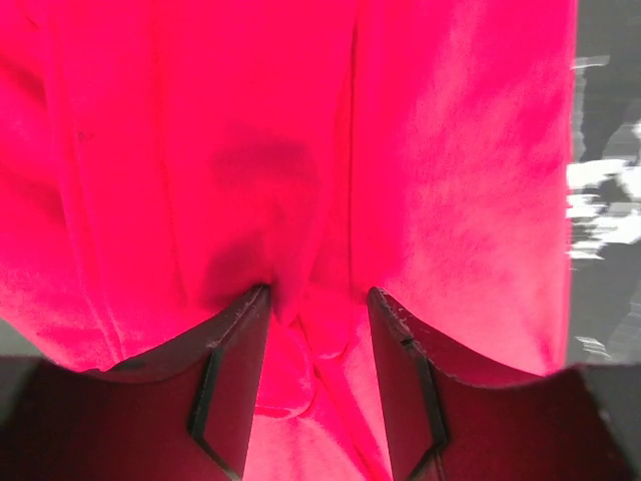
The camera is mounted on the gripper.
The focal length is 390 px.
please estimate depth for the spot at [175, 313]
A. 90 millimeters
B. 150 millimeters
B.
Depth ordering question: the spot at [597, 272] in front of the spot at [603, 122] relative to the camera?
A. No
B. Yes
A.
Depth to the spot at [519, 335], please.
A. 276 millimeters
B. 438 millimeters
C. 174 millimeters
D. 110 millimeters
C.
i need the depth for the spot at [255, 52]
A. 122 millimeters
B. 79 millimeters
A.
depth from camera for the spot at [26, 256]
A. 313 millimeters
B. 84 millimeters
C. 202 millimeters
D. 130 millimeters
D.
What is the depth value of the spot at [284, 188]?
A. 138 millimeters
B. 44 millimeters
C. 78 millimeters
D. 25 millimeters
A.
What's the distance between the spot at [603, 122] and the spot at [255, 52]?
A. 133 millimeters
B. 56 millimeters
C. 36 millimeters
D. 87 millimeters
A.
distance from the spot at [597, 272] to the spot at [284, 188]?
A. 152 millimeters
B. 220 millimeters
A.
